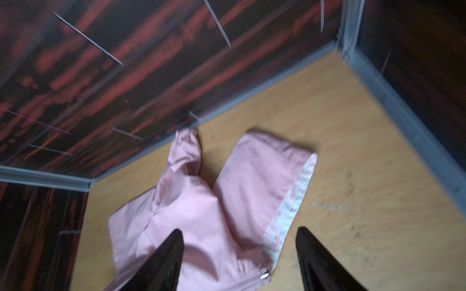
Prompt: From the tips of the fingers, how far forward along the approach axis is the light-pink thin fabric jacket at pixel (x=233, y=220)? No need to be exact.
Response: 20 centimeters.

